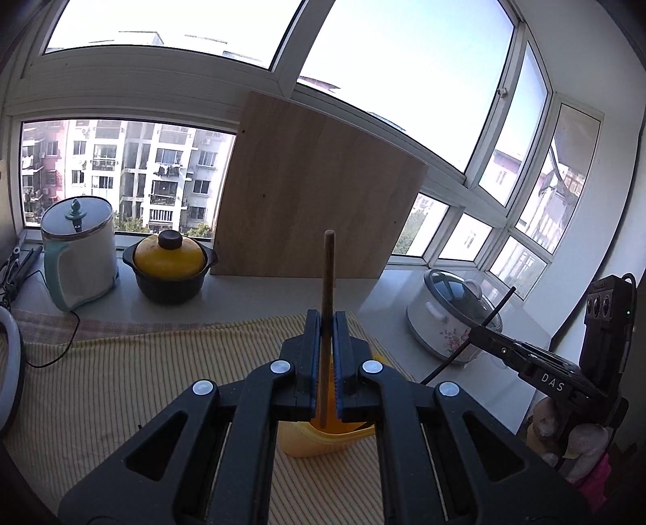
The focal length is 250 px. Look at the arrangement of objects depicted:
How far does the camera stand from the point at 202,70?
1.030 ft

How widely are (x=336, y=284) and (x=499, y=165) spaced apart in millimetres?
1006

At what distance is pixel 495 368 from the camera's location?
60.7 cm

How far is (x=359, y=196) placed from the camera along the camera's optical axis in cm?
59.7

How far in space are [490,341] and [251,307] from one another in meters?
0.45

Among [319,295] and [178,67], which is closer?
[178,67]

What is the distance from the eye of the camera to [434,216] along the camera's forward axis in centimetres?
96.1

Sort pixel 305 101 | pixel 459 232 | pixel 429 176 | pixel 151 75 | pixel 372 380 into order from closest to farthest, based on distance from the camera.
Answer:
pixel 372 380, pixel 151 75, pixel 305 101, pixel 429 176, pixel 459 232

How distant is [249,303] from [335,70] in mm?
576

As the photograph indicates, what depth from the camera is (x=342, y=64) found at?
46.8 centimetres

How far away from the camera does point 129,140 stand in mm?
355

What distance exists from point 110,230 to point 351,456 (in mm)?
556

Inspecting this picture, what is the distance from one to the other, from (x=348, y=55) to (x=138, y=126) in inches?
19.74

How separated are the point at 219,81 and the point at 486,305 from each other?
2.628 ft

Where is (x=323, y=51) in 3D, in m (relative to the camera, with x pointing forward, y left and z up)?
(0.429, 0.001, 0.472)

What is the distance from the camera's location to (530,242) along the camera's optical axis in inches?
47.12

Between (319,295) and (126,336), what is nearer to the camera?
(126,336)

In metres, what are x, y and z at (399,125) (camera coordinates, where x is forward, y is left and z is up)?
(0.639, -0.225, 0.388)

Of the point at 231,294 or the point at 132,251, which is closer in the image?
the point at 132,251

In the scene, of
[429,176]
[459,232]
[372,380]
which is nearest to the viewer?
[372,380]

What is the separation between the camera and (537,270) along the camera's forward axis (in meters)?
1.18

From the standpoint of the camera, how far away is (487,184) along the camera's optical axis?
98.0 centimetres

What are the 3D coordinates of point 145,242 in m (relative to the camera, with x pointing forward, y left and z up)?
(0.389, 0.341, 0.028)
